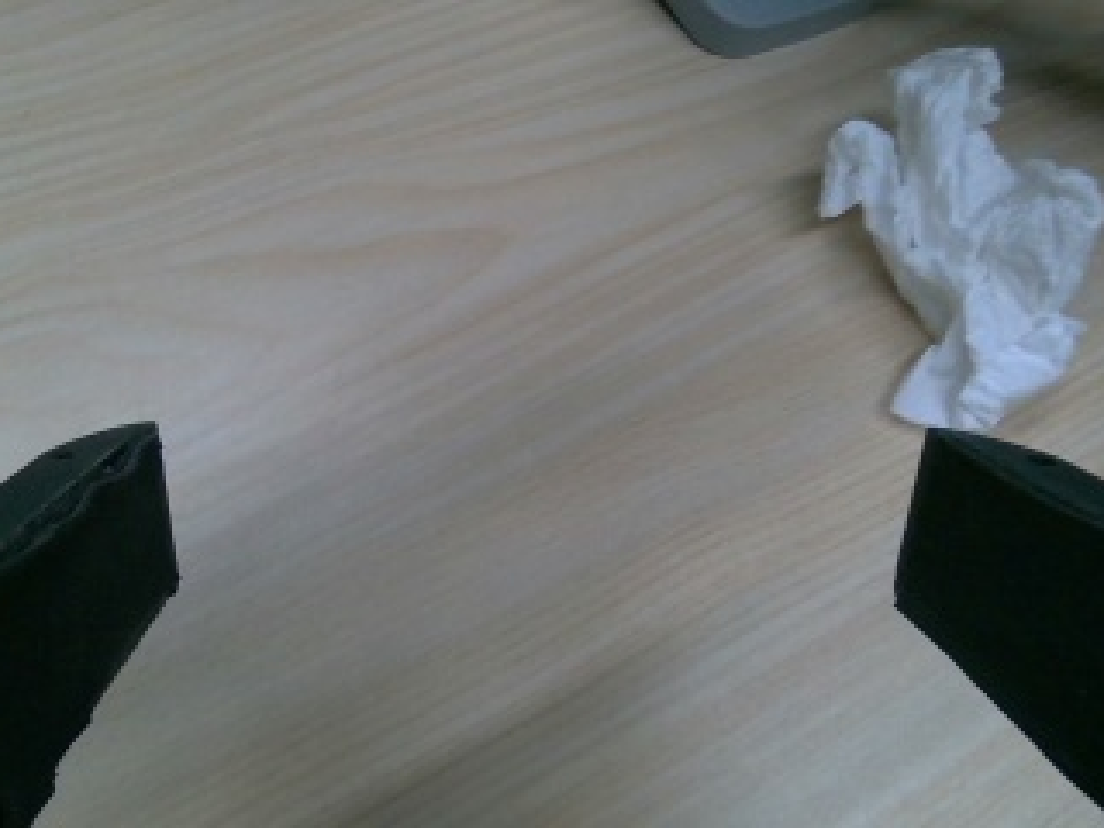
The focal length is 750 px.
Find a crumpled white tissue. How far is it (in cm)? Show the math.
Position in the image: (978, 257)
Endpoints: (911, 63), (1031, 394)
Size in pixels = sqrt((1031 - 911)**2 + (394 - 63)**2) = 352 px
Physical size ~ 7.9 cm
Depth = focal length * physical size / size in pixels = 750 * 7.9 / 352 = 16.8 cm
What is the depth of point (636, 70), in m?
0.20
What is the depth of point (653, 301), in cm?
16.7
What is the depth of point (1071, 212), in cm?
15.3
